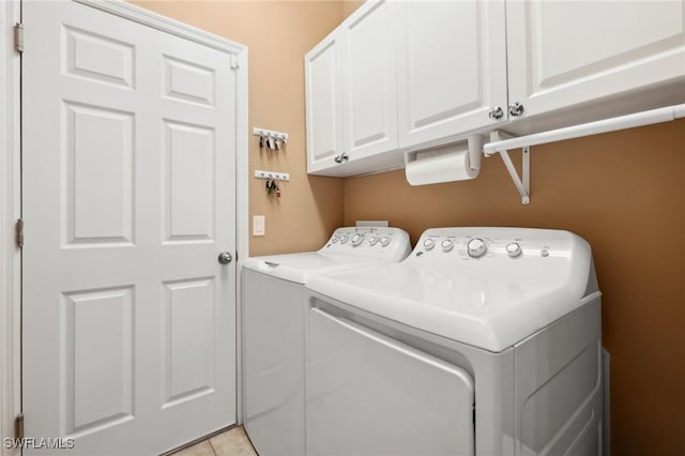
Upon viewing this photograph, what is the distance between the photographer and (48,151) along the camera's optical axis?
1.28 metres

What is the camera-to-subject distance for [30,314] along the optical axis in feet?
4.11

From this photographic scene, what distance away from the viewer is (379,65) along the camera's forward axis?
4.87 feet

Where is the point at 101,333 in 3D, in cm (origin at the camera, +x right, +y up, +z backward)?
(-110, -48, -139)

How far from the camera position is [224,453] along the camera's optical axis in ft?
5.06

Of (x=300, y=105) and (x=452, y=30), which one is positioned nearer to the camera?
(x=452, y=30)

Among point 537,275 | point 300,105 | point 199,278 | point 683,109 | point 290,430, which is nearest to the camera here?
point 683,109

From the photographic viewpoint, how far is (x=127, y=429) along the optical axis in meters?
1.44

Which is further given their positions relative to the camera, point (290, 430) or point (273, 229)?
point (273, 229)

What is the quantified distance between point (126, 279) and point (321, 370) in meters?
1.07

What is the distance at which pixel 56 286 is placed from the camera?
1298 millimetres

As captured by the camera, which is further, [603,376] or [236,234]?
[236,234]

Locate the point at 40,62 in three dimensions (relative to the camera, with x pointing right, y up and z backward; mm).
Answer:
(-1249, 683, -1264)

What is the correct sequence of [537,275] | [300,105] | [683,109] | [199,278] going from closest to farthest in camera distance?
[683,109]
[537,275]
[199,278]
[300,105]

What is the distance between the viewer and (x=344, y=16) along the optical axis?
2330 mm

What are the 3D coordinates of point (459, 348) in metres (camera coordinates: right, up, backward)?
(0.24, -0.24, -0.62)

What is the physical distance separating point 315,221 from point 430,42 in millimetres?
1255

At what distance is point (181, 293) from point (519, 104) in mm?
1712

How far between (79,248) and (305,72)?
1599 mm

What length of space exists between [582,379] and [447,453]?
0.59 m

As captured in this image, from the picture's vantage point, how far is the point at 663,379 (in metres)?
1.01

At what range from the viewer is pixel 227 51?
5.72 ft

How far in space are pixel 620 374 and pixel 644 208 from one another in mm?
594
